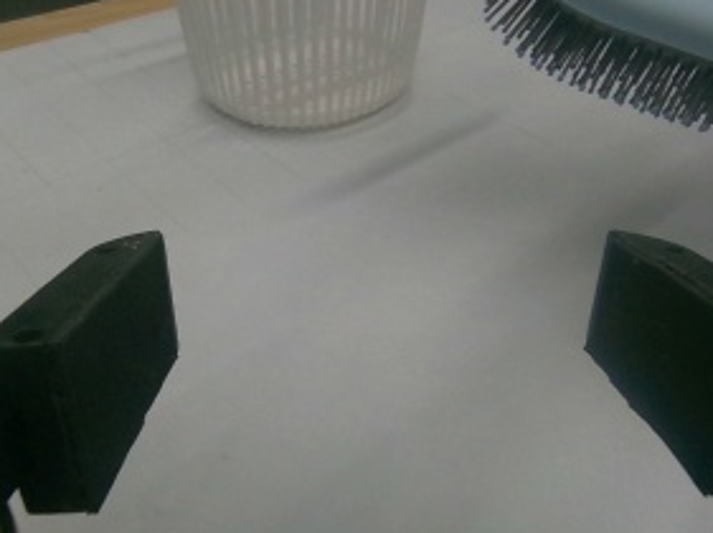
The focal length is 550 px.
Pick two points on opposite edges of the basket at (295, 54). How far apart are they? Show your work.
Physical size ≈ 11.7 cm
Edges: (191, 62), (414, 62)
Apparent size = 414 − 191 = 223 px
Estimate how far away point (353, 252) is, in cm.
22.8
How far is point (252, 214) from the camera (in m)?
0.242
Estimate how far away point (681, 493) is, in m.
0.163
